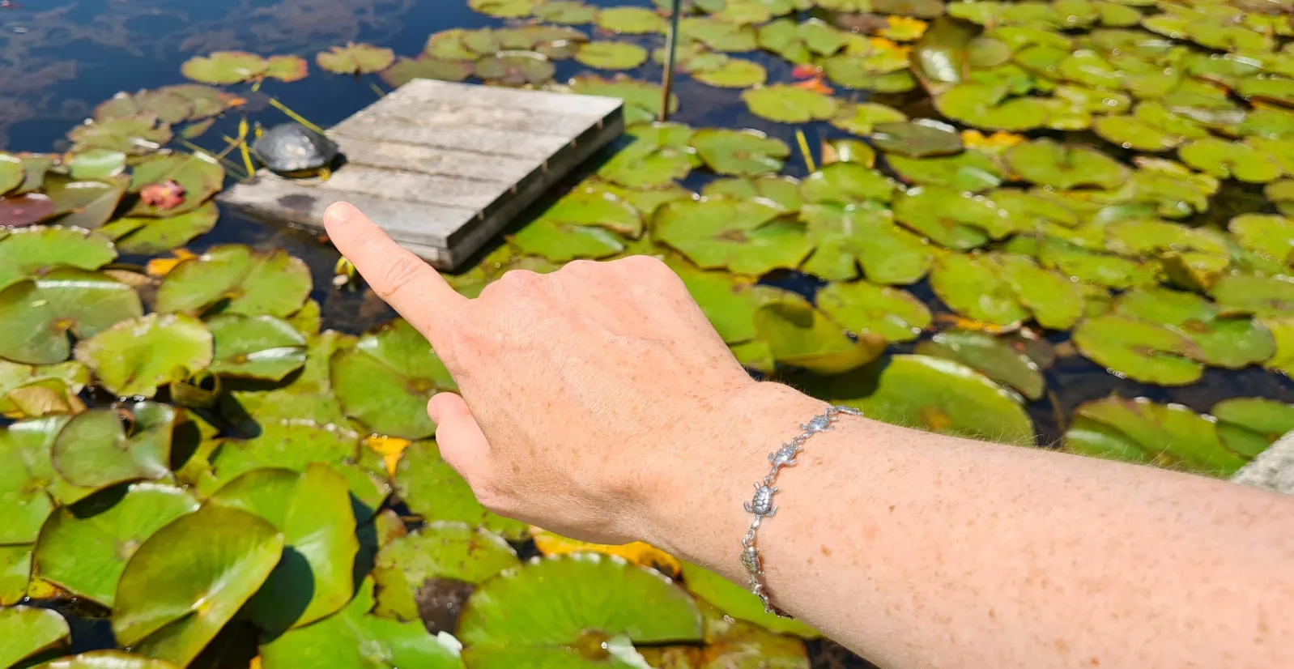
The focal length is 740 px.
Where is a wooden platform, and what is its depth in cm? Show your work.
Location: (444, 164)
Edge pixels: (231, 207), (623, 121)
Size in the image = sqrt((623 - 231)**2 + (207 - 121)**2) = 401 px
True size ~ 67.1 cm
Depth = focal length * true size / size in the image = 740 * 67.1 / 401 = 123.8 cm
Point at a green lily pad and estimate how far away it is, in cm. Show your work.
Location: (572, 612)
Edge pixels: (458, 625), (694, 602)
Size in the image = sqrt((694 - 458)**2 + (625 - 602)**2) = 237 px
True size ~ 21.5 cm
Depth = focal length * true size / size in the image = 740 * 21.5 / 237 = 67.1 cm
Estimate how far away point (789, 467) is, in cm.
42.7
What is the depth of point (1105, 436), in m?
0.826
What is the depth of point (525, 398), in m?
0.505
